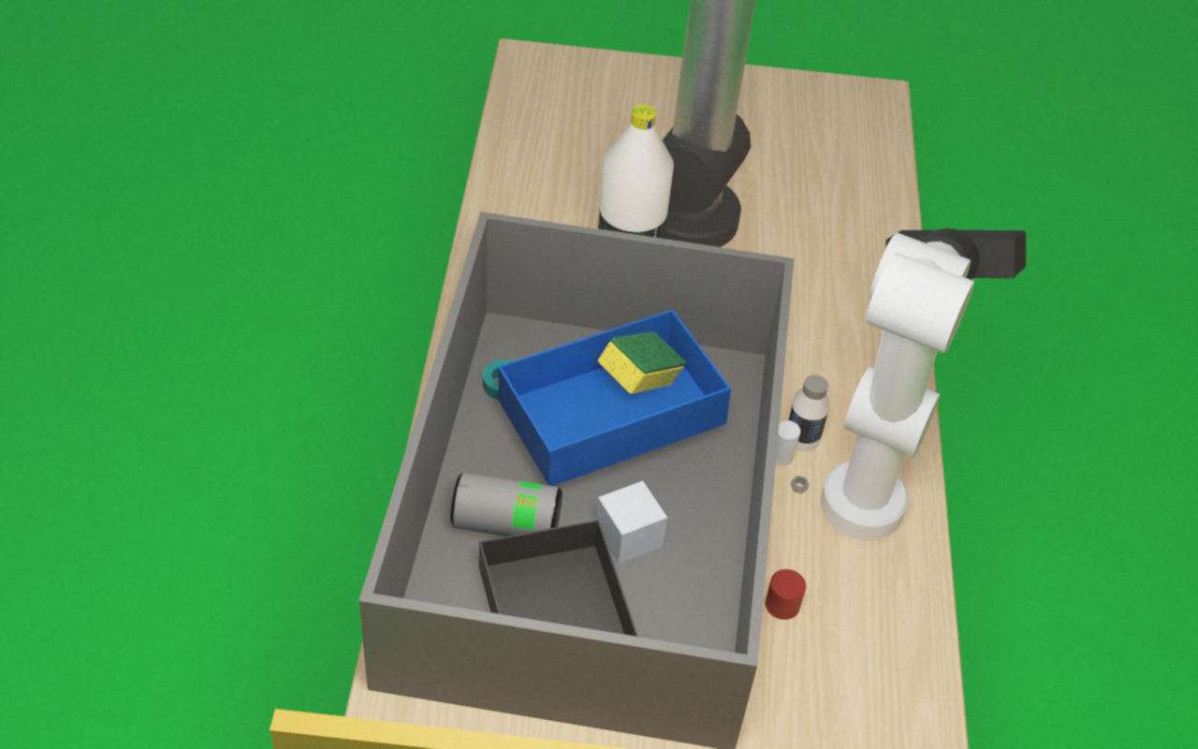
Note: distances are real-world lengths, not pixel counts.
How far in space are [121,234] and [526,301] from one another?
4.983ft

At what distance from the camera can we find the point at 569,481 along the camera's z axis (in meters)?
1.83

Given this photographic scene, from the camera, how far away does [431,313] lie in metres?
3.09

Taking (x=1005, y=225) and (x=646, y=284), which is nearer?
(x=646, y=284)

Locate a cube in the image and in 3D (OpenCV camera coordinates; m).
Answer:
(631, 521), at (0.037, 0.169, 1.721)

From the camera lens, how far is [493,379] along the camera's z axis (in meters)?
1.94

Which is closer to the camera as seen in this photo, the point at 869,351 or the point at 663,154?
the point at 663,154

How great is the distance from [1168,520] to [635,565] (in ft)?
4.94

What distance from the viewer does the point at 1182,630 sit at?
2673 mm

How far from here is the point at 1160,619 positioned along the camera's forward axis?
268.6 centimetres

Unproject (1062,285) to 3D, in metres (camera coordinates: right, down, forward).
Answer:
(1.009, -0.194, 3.271)

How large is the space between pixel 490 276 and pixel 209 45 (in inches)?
78.33

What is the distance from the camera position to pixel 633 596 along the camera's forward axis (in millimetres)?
1723

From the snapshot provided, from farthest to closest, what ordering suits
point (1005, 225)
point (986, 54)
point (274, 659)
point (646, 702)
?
point (986, 54) > point (1005, 225) > point (274, 659) > point (646, 702)

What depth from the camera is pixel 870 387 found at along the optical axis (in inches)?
65.56

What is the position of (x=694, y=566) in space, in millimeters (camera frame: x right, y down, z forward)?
(112, 225, 1757)

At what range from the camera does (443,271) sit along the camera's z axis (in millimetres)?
3173

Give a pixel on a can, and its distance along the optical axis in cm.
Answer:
[504,506], 172.4 cm

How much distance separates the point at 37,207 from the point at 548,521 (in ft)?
6.45
